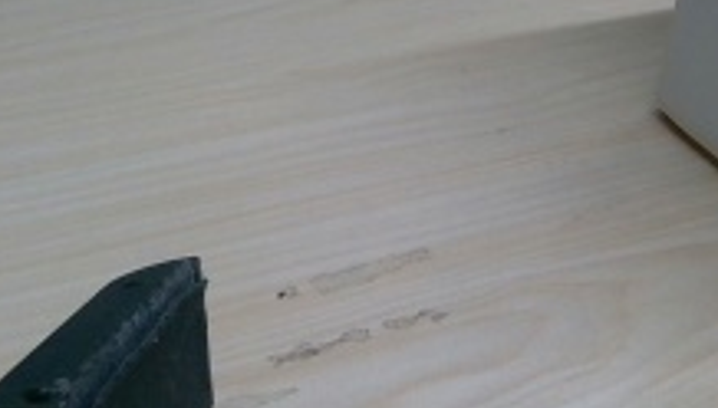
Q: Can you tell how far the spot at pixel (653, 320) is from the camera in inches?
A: approximately 8.5 inches
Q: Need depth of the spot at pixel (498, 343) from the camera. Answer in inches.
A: approximately 8.3 inches
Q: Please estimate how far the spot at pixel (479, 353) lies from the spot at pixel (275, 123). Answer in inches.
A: approximately 5.6 inches
